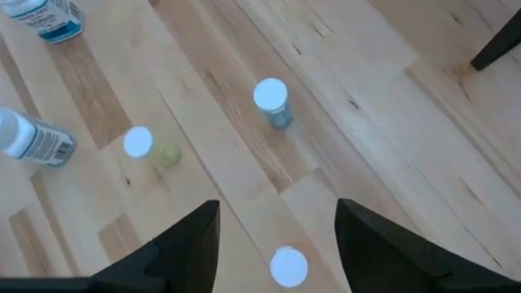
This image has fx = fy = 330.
[request] If a robot mixed up left and right and fetched what it thought was the left one of the yellow-green bottle at (145, 147) and the blue bottle at (271, 91) in this image, which would it bring, the yellow-green bottle at (145, 147) or the blue bottle at (271, 91)?
[reply] the blue bottle
[request] Ranking the objects by how close they appear to the image's bottom edge, closest first, does the yellow-green bottle at (145, 147) rank above the blue bottle at (271, 91)?
[reply] yes
[request] Consider two statements: the blue bottle at (271, 91) is to the right of the yellow-green bottle at (145, 147), and the blue bottle at (271, 91) is to the left of the yellow-green bottle at (145, 147). Which statement fails, the first claim or the second claim?
[reply] the second claim
